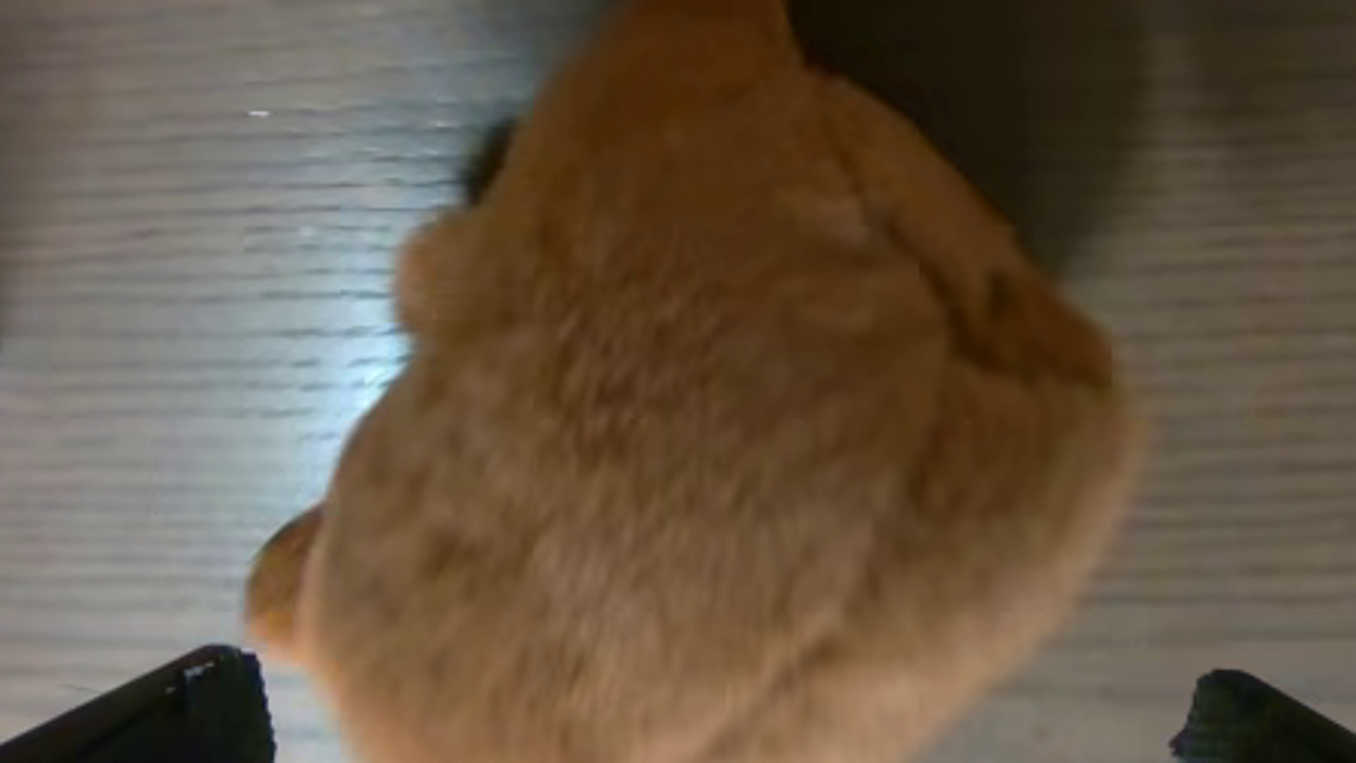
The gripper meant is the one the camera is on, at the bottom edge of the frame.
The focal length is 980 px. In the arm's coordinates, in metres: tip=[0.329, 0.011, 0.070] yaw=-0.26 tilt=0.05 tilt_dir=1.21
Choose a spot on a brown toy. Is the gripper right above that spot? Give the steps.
Brown toy: at (709, 523)
Where the gripper would land: (715, 738)
Offset right in the picture ≈ -0.001 m
Offset up in the picture ≈ 0.022 m
Picture right, in the arm's axes = (cos(yaw), sin(yaw)) = (cos(-0.26), sin(-0.26)) = (0.966, -0.257)
Picture up, in the arm's axes = (-sin(yaw), cos(yaw)) = (0.257, 0.966)
Move = offset right · picture right + offset up · picture up = -0.001 · (0.966, -0.257) + 0.022 · (0.257, 0.966) = (0.005, 0.022) m
Goal = tip + move = (0.329, 0.011) + (0.005, 0.022) = (0.334, 0.033) m
Distance to move = √(0.005² + 0.022²) = 0.023 m
Lined up (within 0.02 m)? 0.023 ≥ 0.02, so no
